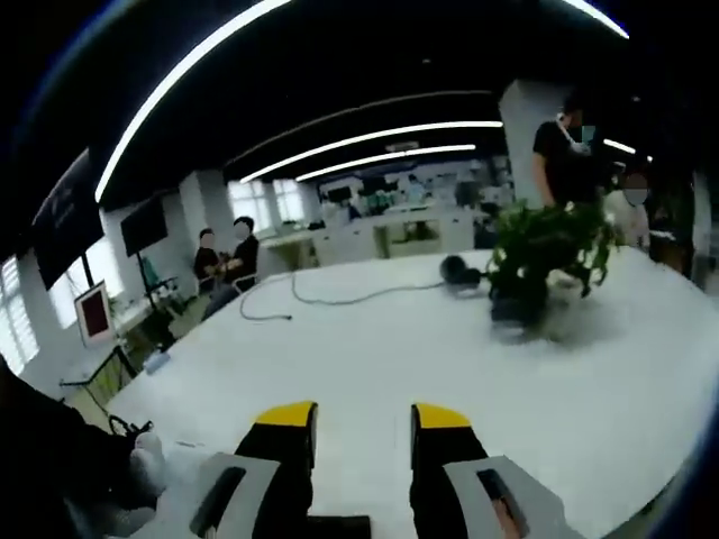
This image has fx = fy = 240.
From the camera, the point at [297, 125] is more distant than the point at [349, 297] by 228 cm.
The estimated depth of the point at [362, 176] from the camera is 412 cm.
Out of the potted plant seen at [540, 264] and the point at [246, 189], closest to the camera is the potted plant seen at [540, 264].
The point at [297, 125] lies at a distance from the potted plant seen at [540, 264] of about 401 cm.
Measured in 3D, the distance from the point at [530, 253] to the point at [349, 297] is 58 cm.
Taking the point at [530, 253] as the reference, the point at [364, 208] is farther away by 334 cm.
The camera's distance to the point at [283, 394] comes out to 42 cm.
